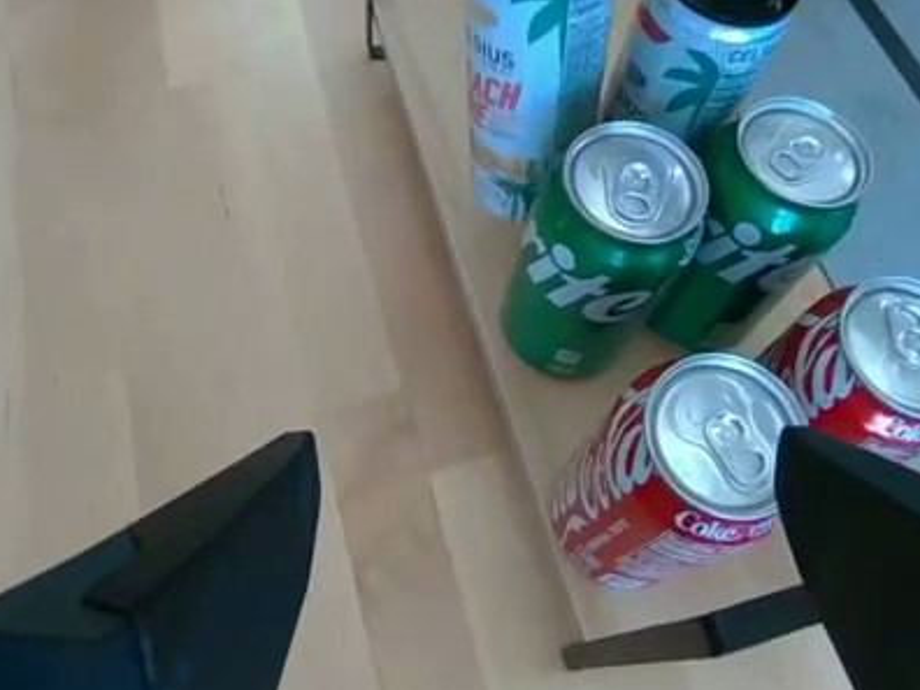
Tapping the green can at (x=609, y=238) on its right side as the camera sees it: will that move the green can at (x=609, y=238) away from the red Coca-Cola can at (x=879, y=361)? Return JSON. -> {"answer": "yes"}
A pointer held at the green can at (x=609, y=238) should indicate the red Coca-Cola can at (x=879, y=361). Which way in the image does it aim horizontally, right or left? Return JSON. -> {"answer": "right"}
